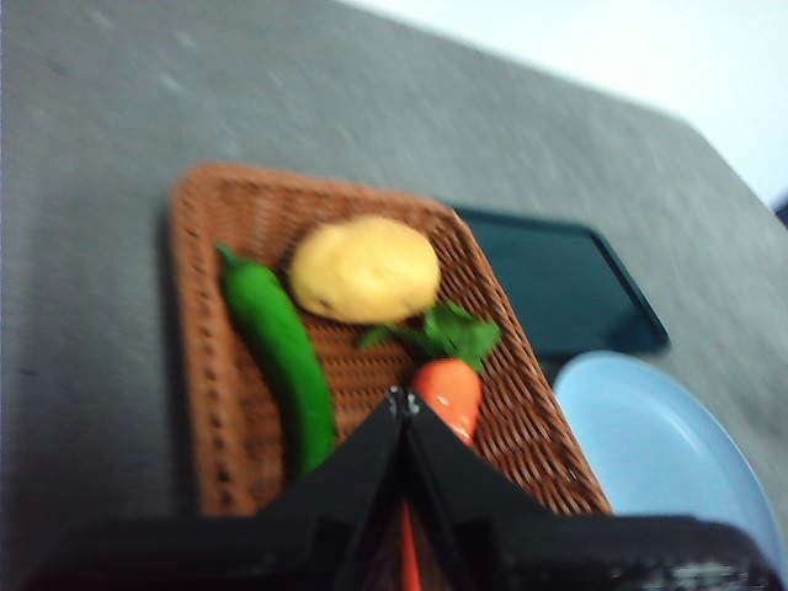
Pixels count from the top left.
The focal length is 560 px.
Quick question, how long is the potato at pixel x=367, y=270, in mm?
88 mm
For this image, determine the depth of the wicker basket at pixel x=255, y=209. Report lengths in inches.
13.0 in
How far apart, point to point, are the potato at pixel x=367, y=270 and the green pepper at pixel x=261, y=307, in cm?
6.0 cm
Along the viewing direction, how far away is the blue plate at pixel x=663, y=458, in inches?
17.0 in
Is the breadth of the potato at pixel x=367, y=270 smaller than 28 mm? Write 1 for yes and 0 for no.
0
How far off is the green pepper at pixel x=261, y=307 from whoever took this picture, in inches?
11.5 in
